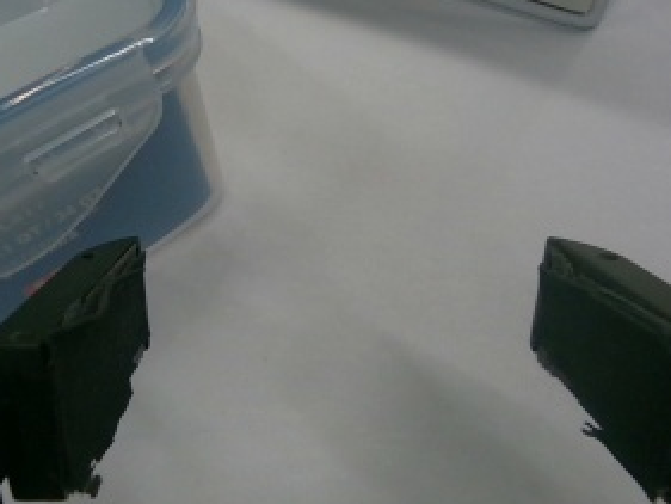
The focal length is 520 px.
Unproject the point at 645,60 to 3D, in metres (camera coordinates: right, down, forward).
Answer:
(0.113, -0.070, 0.197)

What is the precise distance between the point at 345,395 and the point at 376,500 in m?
0.03

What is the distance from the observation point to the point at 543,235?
159 millimetres

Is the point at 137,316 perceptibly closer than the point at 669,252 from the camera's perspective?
Yes

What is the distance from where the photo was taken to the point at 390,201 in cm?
16.7

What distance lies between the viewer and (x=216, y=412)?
134 mm

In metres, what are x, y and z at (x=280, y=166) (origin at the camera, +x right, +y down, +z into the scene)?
(-0.019, -0.029, 0.175)

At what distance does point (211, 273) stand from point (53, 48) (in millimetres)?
135

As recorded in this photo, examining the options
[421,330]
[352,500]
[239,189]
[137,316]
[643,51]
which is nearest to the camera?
[137,316]

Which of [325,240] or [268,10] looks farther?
[268,10]

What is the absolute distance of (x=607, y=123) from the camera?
0.18 metres

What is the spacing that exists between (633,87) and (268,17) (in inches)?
5.65

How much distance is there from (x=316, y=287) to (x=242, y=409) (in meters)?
0.04

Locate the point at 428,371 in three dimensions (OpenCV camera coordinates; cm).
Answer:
(2.4, 3.1, 13.9)

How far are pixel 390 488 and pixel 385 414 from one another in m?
0.02

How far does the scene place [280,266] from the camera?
155 millimetres

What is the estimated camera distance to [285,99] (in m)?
0.19

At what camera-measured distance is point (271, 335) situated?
144 mm

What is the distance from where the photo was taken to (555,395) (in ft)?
0.45

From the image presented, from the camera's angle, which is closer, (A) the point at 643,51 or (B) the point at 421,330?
(B) the point at 421,330

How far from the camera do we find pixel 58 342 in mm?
62

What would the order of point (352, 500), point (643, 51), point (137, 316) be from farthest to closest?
1. point (643, 51)
2. point (352, 500)
3. point (137, 316)

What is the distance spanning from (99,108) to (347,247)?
0.08m
